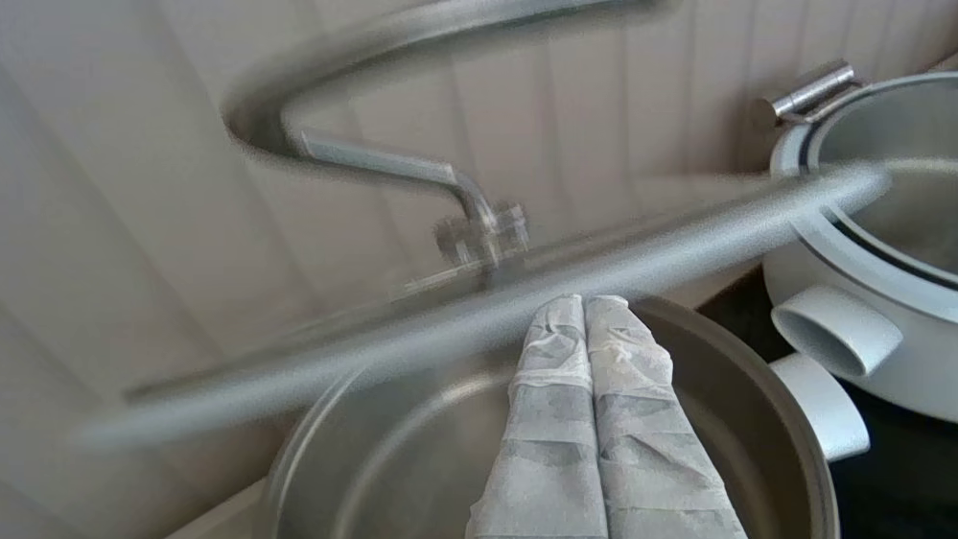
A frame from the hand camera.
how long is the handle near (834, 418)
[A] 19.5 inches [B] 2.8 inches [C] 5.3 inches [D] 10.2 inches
B
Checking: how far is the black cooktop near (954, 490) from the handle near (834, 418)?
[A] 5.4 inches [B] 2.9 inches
A
